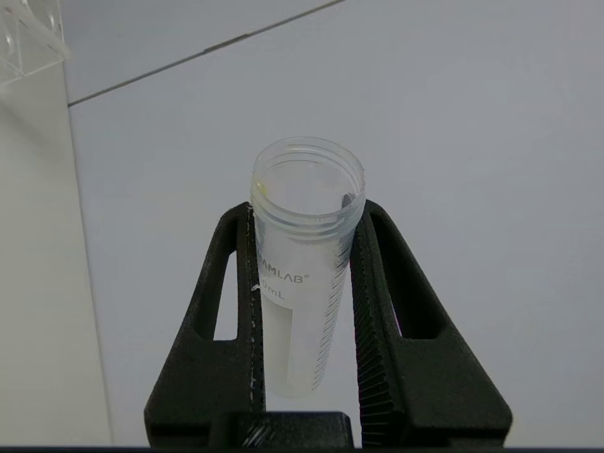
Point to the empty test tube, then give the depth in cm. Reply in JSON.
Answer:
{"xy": [304, 263], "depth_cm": 15.0}

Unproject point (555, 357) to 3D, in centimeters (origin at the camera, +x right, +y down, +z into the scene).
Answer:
(17.1, 8.9, 29.0)

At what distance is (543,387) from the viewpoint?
28.7cm

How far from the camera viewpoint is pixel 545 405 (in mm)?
284

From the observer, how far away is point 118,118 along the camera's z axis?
0.387m

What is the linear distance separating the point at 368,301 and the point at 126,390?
0.959ft

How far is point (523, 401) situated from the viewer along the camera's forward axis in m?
0.286

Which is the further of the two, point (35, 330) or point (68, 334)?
point (68, 334)

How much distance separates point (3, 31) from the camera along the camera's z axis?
0.867 ft

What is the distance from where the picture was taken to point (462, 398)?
0.305 ft

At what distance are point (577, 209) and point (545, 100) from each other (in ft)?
0.286

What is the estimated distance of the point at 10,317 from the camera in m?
0.254

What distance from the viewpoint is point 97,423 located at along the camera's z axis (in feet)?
1.001

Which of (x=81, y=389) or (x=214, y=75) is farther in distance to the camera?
(x=214, y=75)

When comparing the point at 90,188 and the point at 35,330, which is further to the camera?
the point at 90,188

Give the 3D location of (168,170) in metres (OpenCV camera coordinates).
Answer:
(-0.122, -0.051, 0.366)

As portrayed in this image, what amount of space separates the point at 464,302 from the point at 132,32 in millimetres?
398

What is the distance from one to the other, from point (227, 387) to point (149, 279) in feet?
0.910
